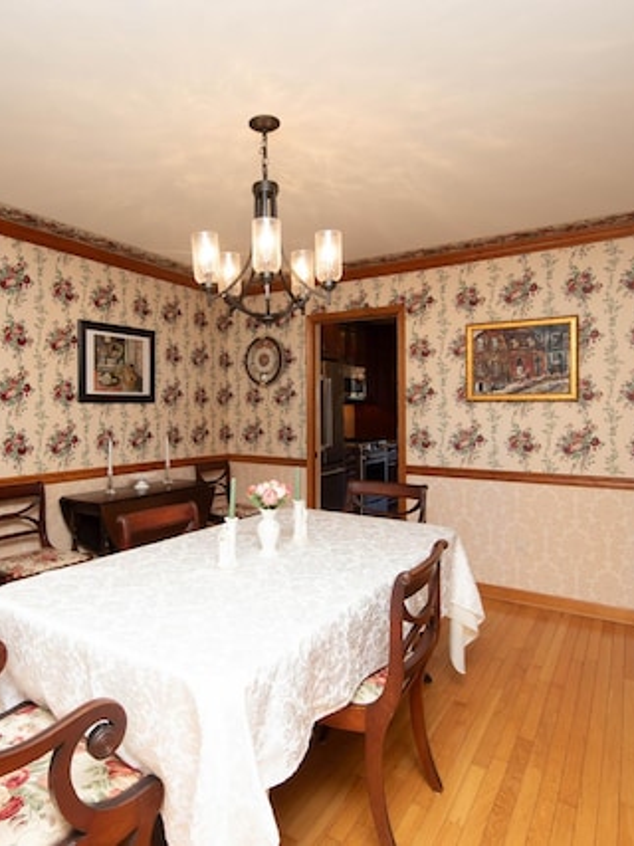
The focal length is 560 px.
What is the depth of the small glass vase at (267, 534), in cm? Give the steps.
Endpoints: (268, 508), (268, 555)
Physical size ≈ 17.0 cm
Apparent size = 555 − 508 = 47 px
Depth = focal length × physical size / apparent size = 560 × 17.0 / 47 = 202.6 cm
